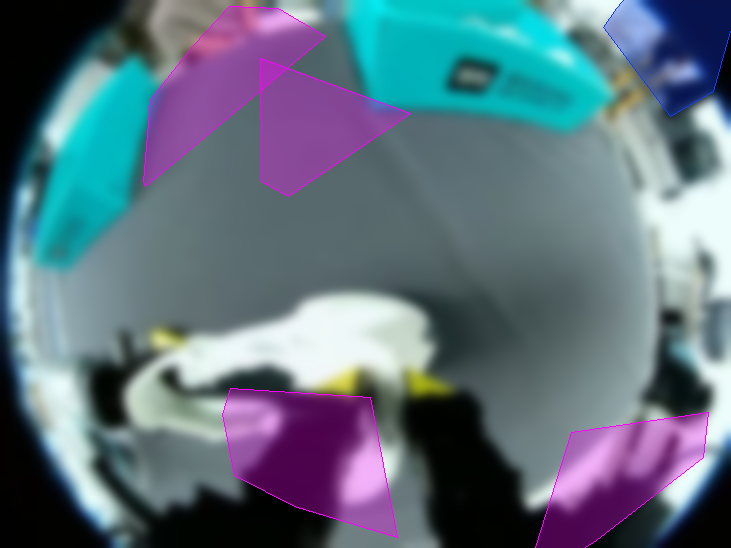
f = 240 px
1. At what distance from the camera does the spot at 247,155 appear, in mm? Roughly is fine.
219mm.
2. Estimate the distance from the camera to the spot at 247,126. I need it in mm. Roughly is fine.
220mm.
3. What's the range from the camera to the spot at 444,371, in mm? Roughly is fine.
234mm.
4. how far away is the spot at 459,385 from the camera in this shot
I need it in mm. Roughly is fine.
235mm.
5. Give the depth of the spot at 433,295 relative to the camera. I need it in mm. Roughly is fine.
236mm.
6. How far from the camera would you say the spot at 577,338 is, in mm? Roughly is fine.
259mm.
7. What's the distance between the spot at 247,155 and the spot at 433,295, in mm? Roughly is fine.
264mm.
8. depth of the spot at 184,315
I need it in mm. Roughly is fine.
204mm.
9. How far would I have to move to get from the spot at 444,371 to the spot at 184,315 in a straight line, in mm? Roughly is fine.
301mm.
